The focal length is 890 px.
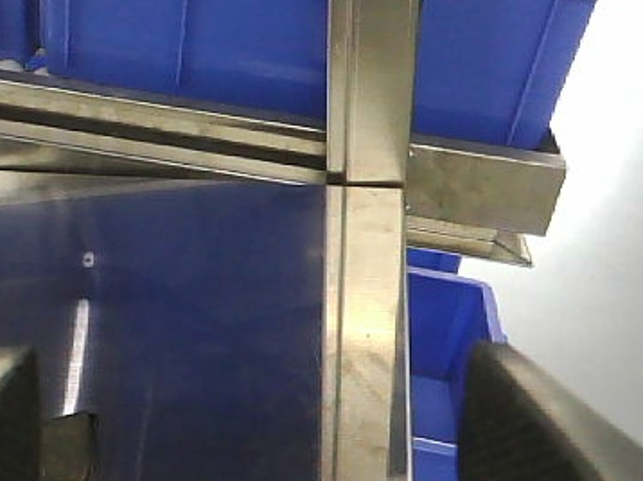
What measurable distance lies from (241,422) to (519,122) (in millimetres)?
398

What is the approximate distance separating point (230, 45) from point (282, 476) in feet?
1.293

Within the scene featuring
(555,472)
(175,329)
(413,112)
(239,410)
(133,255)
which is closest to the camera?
(555,472)

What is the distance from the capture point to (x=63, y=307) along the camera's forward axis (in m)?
0.553

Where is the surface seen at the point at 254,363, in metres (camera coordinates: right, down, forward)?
(-0.039, 0.071, 0.518)

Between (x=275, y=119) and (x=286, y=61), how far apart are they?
48 mm

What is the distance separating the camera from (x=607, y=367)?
6.110 feet

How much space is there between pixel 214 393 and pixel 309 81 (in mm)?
321

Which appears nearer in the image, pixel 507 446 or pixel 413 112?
pixel 507 446

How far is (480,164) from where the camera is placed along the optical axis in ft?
2.406

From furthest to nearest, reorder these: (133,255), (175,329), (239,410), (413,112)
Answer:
(413,112) → (133,255) → (175,329) → (239,410)

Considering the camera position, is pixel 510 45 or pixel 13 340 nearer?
pixel 13 340

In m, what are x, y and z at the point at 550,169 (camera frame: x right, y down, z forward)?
(0.186, -0.059, 0.743)

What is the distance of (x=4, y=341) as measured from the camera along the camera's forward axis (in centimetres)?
51.5

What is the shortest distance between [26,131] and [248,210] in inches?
7.94

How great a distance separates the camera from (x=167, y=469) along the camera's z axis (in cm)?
43.6

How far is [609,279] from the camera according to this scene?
2.104 m

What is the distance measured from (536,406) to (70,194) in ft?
2.038

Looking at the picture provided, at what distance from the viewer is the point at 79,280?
581 millimetres

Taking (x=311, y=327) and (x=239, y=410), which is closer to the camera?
(x=239, y=410)

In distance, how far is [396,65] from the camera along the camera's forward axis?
2.170 ft

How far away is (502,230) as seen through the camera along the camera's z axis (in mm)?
770

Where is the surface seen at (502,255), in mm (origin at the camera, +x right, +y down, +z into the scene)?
(156, 13, 792)
